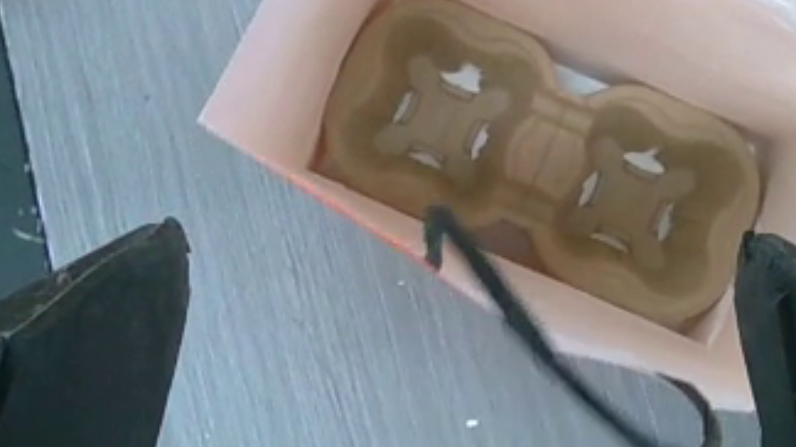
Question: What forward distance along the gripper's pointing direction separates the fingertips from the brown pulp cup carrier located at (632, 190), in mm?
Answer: That'd be 207 millimetres.

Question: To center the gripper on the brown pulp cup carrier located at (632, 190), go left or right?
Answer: Right for the brown pulp cup carrier located at (632, 190).

